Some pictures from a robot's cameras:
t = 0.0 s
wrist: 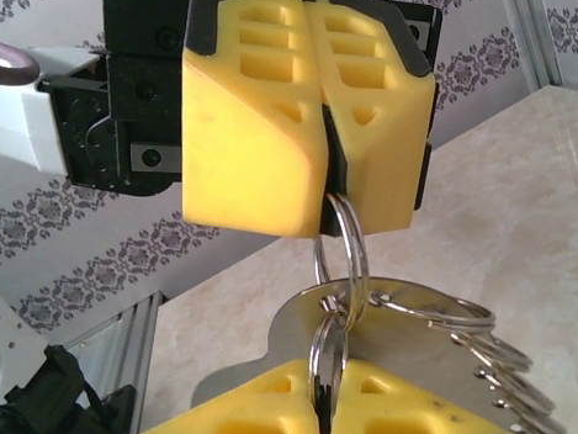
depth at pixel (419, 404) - 0.073m
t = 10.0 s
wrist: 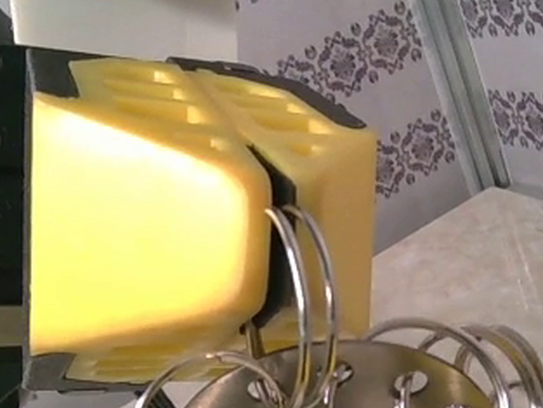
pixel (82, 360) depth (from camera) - 0.092m
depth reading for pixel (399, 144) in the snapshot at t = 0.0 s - 0.088m
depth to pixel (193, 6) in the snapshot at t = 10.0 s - 0.155m
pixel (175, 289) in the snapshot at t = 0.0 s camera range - 0.817m
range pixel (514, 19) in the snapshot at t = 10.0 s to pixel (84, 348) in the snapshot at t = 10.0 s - 0.704m
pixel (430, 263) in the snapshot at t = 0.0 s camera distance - 0.524m
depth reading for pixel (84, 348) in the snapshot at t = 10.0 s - 0.087m
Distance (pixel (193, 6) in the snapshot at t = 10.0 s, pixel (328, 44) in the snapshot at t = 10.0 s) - 0.635m
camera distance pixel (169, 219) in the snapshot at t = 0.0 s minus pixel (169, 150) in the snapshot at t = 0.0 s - 0.611m
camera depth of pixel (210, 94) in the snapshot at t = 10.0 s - 0.112m
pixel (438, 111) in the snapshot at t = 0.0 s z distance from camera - 0.775m
